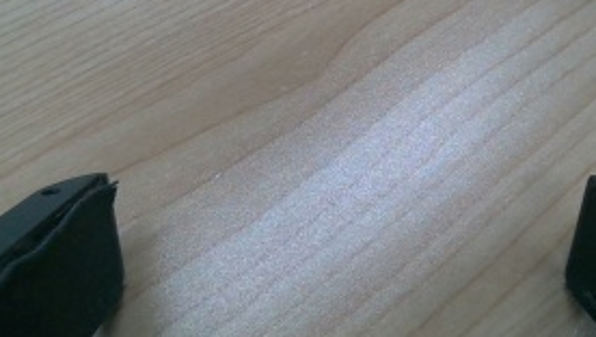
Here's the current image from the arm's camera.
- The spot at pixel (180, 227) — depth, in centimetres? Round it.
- approximately 10 centimetres
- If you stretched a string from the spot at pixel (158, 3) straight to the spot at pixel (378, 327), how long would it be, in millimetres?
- approximately 100 millimetres
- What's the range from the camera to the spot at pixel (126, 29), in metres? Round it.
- approximately 0.13 metres
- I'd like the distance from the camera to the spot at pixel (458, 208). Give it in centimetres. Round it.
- approximately 10 centimetres
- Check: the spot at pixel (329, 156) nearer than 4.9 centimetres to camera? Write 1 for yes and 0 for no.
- 0
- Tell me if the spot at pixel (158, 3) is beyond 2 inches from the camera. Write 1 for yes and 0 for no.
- 1
